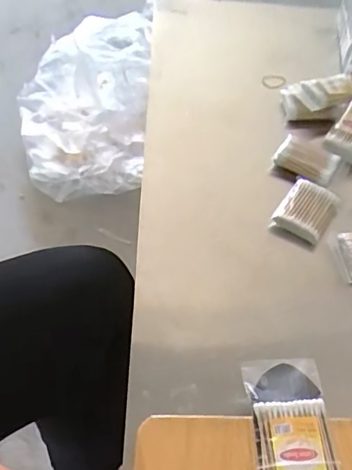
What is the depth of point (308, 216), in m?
0.57
